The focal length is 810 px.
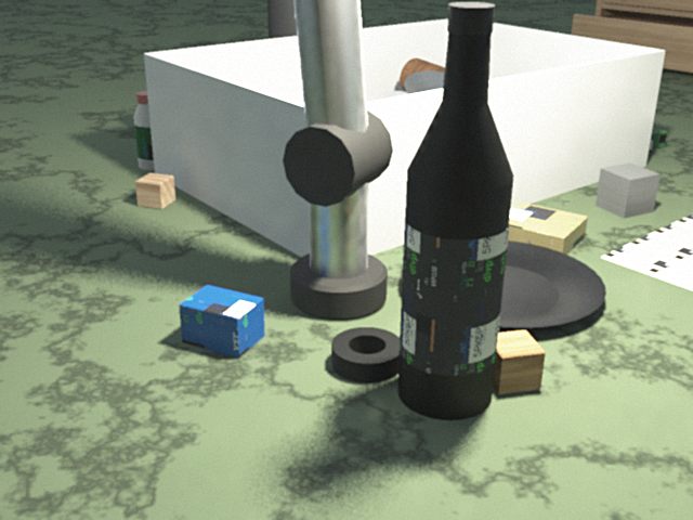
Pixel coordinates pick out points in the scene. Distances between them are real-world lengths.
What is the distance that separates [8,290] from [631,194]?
2.385 ft

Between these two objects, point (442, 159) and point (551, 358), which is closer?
point (442, 159)

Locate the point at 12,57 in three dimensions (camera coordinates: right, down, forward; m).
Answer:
(-0.803, -0.485, 1.939)

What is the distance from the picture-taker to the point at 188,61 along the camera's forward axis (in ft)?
3.64

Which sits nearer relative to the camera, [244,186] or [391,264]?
[391,264]

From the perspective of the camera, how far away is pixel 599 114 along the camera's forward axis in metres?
1.08

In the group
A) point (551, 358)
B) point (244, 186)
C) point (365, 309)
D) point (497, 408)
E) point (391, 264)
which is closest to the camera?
point (497, 408)

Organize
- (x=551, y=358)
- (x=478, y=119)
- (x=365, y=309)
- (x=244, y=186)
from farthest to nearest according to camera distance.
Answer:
(x=244, y=186), (x=365, y=309), (x=551, y=358), (x=478, y=119)

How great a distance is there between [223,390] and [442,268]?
0.21m

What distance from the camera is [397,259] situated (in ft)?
2.92

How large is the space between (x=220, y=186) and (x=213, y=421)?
17.56 inches

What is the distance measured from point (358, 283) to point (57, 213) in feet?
1.49

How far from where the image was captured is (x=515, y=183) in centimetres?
102.1

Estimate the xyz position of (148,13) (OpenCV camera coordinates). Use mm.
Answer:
(-653, -814, 2667)

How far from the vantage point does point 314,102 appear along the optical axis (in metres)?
0.70

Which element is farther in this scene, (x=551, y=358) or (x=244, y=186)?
(x=244, y=186)

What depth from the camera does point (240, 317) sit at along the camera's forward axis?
68.6 centimetres

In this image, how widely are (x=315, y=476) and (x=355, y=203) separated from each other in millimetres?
270

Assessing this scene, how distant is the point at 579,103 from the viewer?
1049mm

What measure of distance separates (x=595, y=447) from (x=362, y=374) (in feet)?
0.62

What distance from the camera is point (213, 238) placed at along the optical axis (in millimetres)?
938

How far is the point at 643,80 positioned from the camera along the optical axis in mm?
1125

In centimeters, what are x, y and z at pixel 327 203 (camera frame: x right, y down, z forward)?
(-1.7, -5.1, 71.8)
